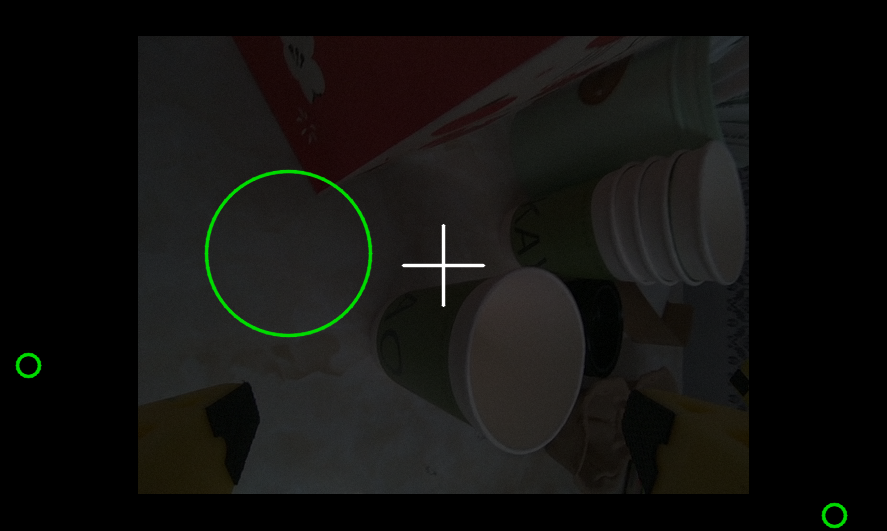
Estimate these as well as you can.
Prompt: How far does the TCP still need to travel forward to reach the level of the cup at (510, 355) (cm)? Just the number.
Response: 11.7

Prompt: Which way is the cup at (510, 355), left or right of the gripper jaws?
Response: right

